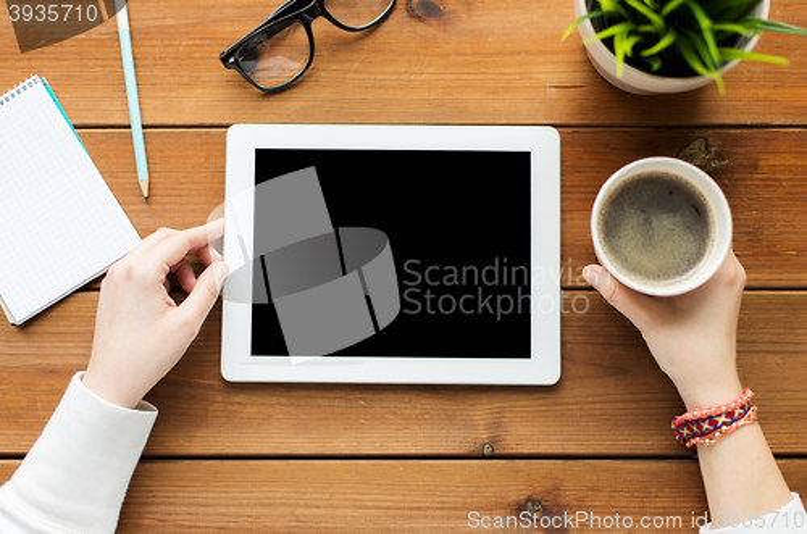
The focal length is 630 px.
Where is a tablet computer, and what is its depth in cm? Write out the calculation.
Pixel: (393, 254)
Endpoints: (225, 254), (557, 257)
Size in pixels = sqrt((557 - 225)^2 + (257 - 254)^2) = 332 px
True size: about 24.3 cm
Distance from the camera = focal length * true size / size in pixels = 630 * 24.3 / 332 = 46.1 cm
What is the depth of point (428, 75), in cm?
48.4
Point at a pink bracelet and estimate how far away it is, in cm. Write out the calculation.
Pixel: (714, 408)
Endpoints: (673, 423), (752, 396)
Size in pixels = sqrt((752 - 673)^2 + (423 - 396)^2) = 83 px
True size: about 5.8 cm
Distance from the camera = focal length * true size / size in pixels = 630 * 5.8 / 83 = 44.0 cm
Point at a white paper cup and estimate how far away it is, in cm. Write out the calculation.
Pixel: (712, 202)
Endpoints: (636, 162), (701, 284)
Size in pixels = sqrt((701 - 636)^2 + (284 - 162)^2) = 138 px
True size: about 8.9 cm
Distance from the camera = focal length * true size / size in pixels = 630 * 8.9 / 138 = 40.6 cm
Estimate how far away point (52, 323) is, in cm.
47.8
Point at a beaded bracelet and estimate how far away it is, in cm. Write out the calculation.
Pixel: (707, 425)
Endpoints: (675, 436), (749, 408)
Size in pixels = sqrt((749 - 675)^2 + (436 - 408)^2) = 79 px
True size: about 5.5 cm
Distance from the camera = focal length * true size / size in pixels = 630 * 5.5 / 79 = 43.9 cm
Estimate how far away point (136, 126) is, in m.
0.480
